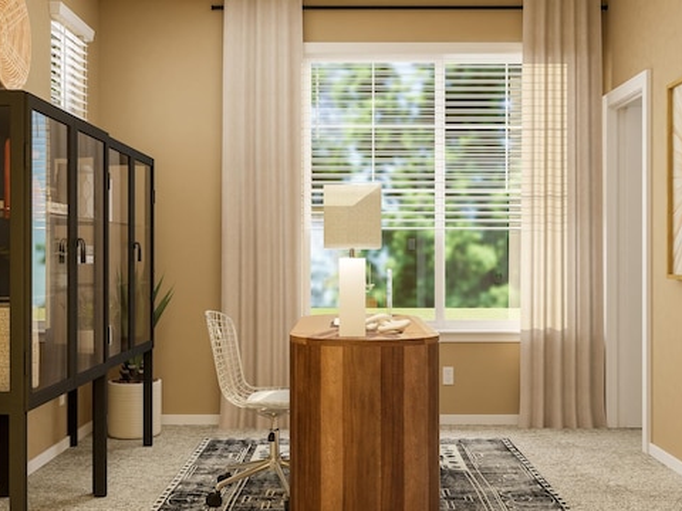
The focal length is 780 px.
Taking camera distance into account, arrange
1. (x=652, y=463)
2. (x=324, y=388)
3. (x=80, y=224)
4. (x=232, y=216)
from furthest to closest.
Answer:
(x=232, y=216), (x=652, y=463), (x=80, y=224), (x=324, y=388)

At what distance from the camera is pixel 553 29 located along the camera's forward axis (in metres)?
5.26

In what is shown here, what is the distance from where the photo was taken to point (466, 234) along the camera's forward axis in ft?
17.8

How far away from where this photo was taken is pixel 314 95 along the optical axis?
213 inches

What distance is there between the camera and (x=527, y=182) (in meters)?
5.28

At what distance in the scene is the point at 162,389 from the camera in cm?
537

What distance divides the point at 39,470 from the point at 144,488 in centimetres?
72

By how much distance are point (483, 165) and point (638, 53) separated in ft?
3.99

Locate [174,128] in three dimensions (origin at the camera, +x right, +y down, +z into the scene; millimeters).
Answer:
(-1145, -872, 5380)

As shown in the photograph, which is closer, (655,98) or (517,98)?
(655,98)

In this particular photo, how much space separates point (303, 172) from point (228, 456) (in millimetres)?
1957

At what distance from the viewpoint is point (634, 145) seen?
5205mm

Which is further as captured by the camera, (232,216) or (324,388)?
(232,216)

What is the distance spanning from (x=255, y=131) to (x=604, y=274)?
8.32 ft

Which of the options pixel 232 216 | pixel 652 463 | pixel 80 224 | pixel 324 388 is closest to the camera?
pixel 324 388

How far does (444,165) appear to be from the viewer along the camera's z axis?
5.41 metres

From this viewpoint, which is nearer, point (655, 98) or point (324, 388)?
point (324, 388)

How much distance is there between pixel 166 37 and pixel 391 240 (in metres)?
2.08

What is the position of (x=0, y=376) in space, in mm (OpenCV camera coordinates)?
(-1281, 457, 2957)

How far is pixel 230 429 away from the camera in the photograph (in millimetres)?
5205

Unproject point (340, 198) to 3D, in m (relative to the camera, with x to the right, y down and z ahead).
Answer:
(0.00, -0.22, 3.00)

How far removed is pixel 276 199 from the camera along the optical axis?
5253 millimetres

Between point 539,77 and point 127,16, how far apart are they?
112 inches
